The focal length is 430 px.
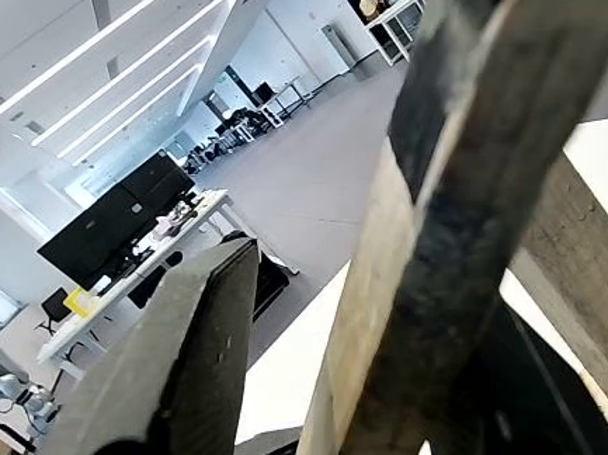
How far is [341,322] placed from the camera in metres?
0.075

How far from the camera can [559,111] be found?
3.9 cm

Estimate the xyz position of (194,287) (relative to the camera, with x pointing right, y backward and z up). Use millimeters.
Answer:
(-18, -73, -10)

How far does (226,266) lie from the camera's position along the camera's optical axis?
0.266 feet

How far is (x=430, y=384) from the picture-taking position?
0.058m

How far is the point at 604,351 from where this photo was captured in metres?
0.106

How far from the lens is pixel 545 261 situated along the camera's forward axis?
10.3cm

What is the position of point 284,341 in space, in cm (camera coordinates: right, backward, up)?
(-3.0, -68.1, -18.1)

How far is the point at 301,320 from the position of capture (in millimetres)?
693

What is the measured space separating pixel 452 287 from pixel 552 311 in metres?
0.078

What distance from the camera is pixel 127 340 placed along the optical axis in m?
0.064

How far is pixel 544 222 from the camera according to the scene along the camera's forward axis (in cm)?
10.3

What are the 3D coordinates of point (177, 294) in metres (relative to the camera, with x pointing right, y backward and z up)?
(-0.021, -0.072, -0.011)
